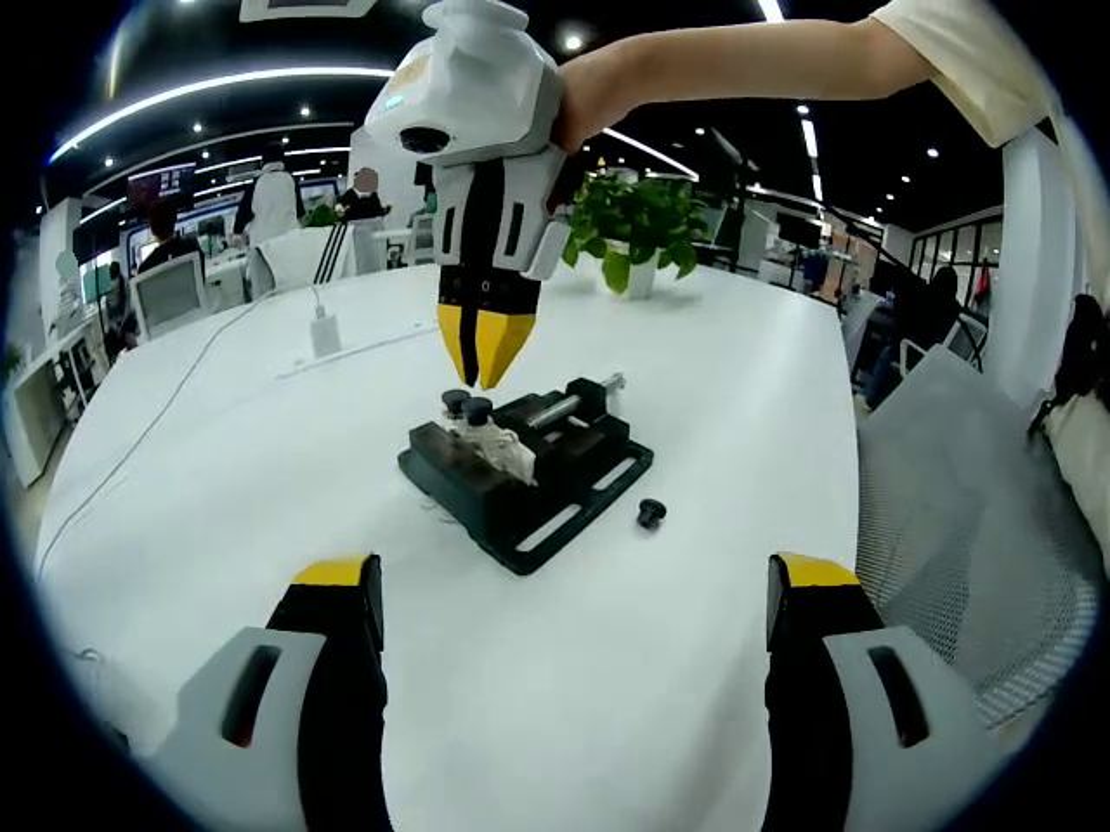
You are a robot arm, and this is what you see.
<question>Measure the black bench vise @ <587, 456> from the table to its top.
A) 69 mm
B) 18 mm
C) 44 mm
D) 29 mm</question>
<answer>C</answer>
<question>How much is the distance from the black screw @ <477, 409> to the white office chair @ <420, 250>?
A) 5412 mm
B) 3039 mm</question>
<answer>B</answer>
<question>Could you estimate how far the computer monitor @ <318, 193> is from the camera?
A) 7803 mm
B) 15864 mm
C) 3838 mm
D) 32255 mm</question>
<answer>C</answer>
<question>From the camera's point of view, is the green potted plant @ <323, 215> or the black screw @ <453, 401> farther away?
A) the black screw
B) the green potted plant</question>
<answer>B</answer>
